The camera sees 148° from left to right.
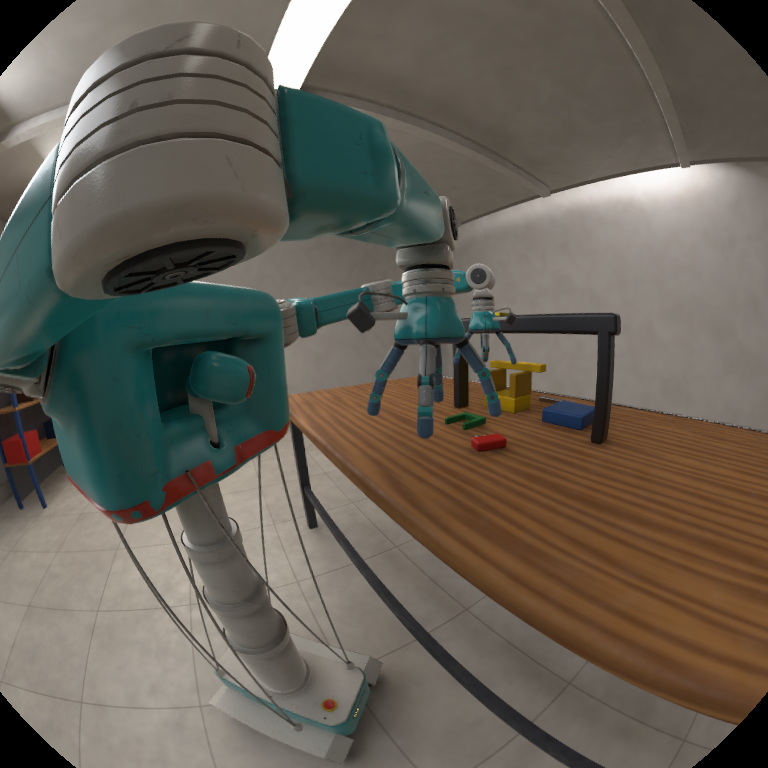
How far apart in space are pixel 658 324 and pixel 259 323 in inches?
156.87

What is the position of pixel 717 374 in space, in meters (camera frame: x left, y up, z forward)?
(-3.671, 0.105, 1.757)

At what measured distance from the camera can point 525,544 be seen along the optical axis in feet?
1.197

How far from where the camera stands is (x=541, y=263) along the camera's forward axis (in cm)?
370.7

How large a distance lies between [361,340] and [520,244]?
10.127ft

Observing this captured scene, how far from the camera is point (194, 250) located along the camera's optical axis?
0.068 m

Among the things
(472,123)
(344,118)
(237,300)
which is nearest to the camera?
(344,118)

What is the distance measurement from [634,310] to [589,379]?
3.725 ft

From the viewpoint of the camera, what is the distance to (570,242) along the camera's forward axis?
3211 millimetres

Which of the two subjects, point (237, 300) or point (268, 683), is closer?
point (237, 300)

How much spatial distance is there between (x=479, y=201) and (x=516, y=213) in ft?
2.302

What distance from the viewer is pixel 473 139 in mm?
2152

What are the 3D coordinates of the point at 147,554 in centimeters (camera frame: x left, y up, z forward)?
(150.4, -108.4, 123.7)

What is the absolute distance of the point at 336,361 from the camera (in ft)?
15.851

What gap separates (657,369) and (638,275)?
3.788ft

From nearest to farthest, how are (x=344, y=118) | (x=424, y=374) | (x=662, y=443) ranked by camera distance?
(x=344, y=118), (x=424, y=374), (x=662, y=443)

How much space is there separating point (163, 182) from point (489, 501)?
583 millimetres

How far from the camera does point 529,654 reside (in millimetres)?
712

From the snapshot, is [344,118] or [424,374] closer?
[344,118]

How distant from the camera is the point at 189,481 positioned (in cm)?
32.5

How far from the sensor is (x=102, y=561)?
1.027m

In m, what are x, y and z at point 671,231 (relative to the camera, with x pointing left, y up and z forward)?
(-3.325, 1.763, 1.930)
